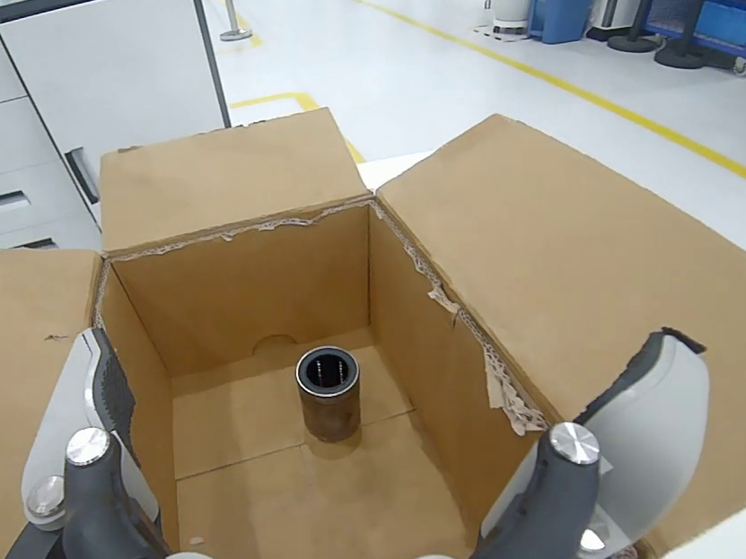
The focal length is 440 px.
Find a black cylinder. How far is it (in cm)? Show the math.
Position in the image: (328, 402)
Endpoints: (326, 345), (328, 442)
Size in the image = sqrt((328 - 326)^2 + (442 - 345)^2) = 97 px
True size ≈ 8.1 cm
Depth = focal length * true size / size in the image = 440 * 8.1 / 97 = 36.7 cm
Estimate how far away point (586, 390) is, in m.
0.20
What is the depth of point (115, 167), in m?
0.41
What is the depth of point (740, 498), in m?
0.16
